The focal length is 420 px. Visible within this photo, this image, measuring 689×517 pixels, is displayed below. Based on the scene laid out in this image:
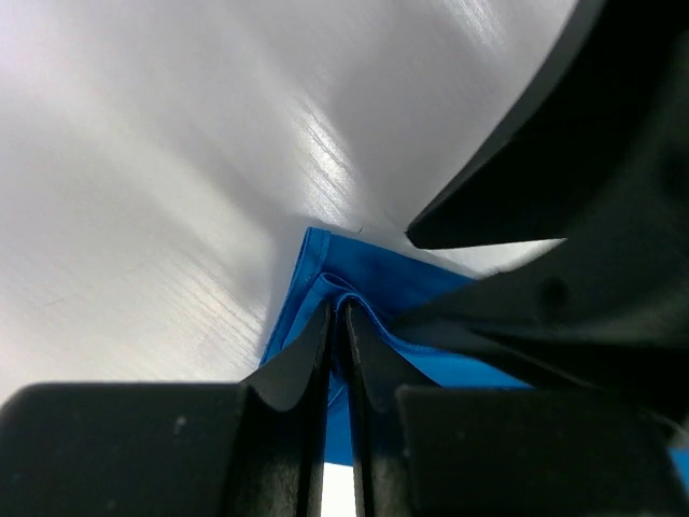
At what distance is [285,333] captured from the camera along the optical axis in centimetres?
16.7

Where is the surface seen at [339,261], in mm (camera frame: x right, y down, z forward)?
(-2, 0, 158)

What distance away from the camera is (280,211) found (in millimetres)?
153

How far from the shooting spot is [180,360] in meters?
0.17

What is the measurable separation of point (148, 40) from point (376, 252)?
102 mm

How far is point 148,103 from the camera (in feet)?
0.44

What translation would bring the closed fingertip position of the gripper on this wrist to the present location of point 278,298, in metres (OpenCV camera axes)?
(-0.023, -0.003, 0.016)

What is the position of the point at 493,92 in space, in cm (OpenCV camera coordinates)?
(5.3, -6.1, 15.2)

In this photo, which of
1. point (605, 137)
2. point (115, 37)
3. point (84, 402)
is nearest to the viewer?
point (84, 402)

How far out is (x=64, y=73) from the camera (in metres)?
0.13

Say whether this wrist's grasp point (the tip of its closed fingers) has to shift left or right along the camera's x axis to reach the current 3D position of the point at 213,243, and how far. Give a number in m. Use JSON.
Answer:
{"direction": "left", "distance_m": 0.045}

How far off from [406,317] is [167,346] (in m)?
0.10

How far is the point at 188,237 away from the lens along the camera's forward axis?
0.15 metres

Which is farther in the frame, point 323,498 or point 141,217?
point 323,498

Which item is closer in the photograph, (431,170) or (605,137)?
(605,137)

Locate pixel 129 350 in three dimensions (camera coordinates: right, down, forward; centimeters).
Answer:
(-8.3, 3.5, 16.2)

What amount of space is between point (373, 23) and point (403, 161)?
0.152 ft

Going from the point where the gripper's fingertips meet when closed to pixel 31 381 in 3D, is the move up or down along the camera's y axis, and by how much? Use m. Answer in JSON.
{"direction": "down", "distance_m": 0.028}

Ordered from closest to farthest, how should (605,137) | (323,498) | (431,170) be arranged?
(605,137) → (431,170) → (323,498)

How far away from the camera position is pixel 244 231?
154mm

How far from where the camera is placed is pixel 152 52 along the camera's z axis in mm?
130

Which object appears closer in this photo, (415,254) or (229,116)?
(229,116)

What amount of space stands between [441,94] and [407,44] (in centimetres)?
2.1

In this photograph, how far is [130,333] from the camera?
160 millimetres

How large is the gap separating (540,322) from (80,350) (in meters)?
0.16

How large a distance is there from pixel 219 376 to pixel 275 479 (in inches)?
5.07

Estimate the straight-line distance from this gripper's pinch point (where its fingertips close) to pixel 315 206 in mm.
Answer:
39
